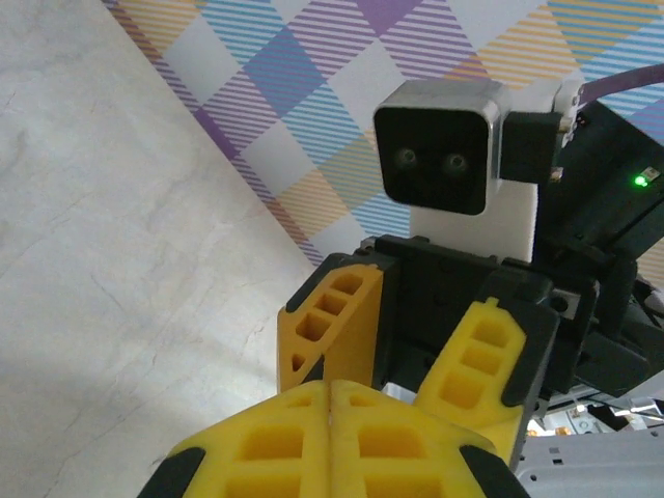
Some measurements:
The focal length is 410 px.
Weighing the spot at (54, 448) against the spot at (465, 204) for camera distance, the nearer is the spot at (465, 204).
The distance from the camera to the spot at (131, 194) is 16 inches.
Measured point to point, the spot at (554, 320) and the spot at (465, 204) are 2 inches apart.
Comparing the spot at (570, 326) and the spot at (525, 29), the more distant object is the spot at (525, 29).
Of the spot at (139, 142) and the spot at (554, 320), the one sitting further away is the spot at (139, 142).
